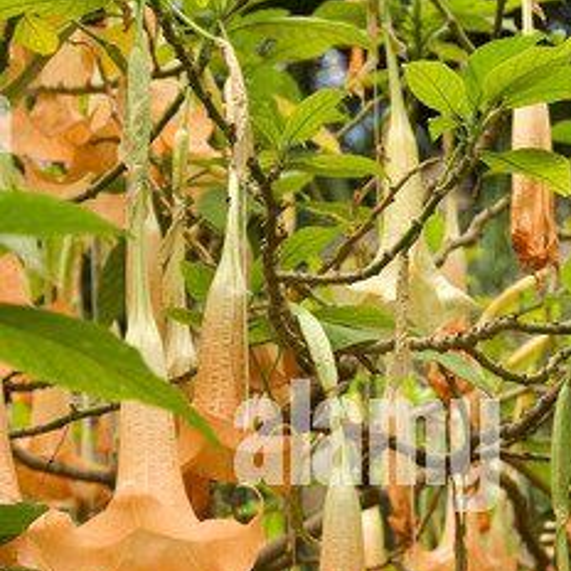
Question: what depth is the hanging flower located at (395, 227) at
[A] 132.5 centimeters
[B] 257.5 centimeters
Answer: A

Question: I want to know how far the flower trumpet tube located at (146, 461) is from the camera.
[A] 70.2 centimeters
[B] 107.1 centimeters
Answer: B

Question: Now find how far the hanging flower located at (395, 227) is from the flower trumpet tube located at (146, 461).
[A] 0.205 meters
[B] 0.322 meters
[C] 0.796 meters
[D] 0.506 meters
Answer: B

